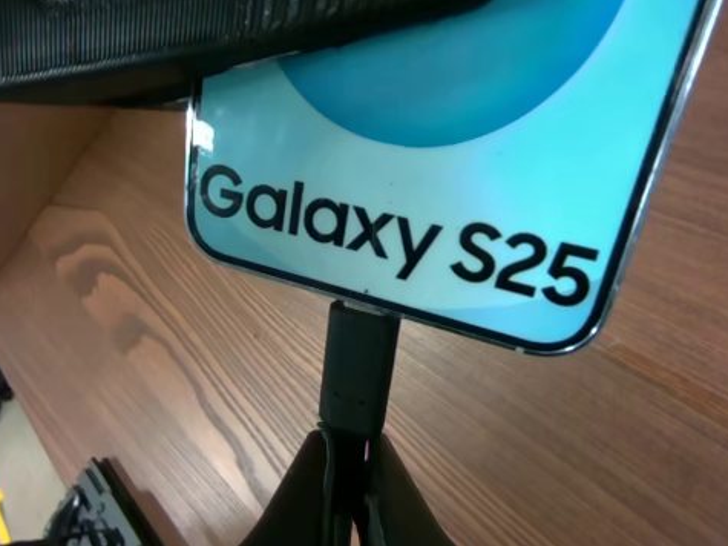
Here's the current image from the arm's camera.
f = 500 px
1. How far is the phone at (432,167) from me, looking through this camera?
About 0.07 meters.
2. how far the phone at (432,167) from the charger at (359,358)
About 0.03 meters.
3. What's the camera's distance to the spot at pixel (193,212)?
About 0.09 meters.
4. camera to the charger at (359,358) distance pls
About 0.08 meters.
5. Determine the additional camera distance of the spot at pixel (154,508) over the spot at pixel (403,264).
About 0.38 meters.
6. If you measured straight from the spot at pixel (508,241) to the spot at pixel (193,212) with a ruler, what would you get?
About 0.05 meters.
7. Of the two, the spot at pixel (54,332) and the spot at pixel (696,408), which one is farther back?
The spot at pixel (54,332).
